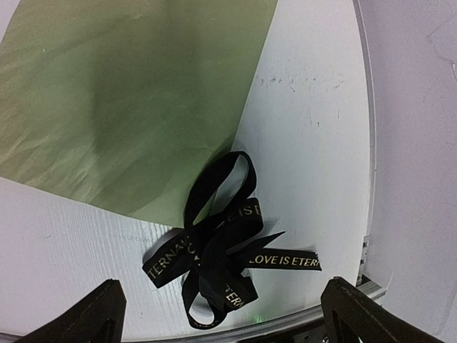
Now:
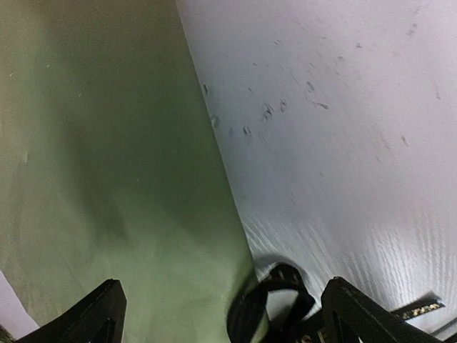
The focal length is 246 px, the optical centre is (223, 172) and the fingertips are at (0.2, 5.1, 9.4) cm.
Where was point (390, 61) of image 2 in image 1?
[323, 91]
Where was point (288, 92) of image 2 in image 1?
[283, 77]
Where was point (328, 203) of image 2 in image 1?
[278, 130]
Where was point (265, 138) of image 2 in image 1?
[268, 88]
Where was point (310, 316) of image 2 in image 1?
[252, 197]
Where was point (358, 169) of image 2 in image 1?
[296, 123]
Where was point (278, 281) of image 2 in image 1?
[244, 153]
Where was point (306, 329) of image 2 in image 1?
[249, 202]
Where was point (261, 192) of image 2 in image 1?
[254, 107]
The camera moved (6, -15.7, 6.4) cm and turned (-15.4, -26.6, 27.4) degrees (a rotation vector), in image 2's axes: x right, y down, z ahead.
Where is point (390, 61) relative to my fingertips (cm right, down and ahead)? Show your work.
In image 1: (323, 91)
Lens distortion: too large to triangulate
Estimated depth ≈ 8.3 cm
Right of the camera ≈ 7.3 cm
Down from the camera ≈ -4.9 cm
From the fingertips = (right, down, depth) − fingertips = (7.3, -4.9, 8.3) − (0.2, 5.1, 9.4) = (7.1, -10.0, -1.1) cm
Would closing now pinch that exact spot? no
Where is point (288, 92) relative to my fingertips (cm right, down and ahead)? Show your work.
In image 1: (283, 77)
Lens distortion: too large to triangulate
Estimated depth ≈ 9.6 cm
Right of the camera ≈ 2.7 cm
Down from the camera ≈ -3.3 cm
From the fingertips = (right, down, depth) − fingertips = (2.7, -3.3, 9.6) − (0.2, 5.1, 9.4) = (2.5, -8.4, 0.2) cm
Would closing now pinch that exact spot? no
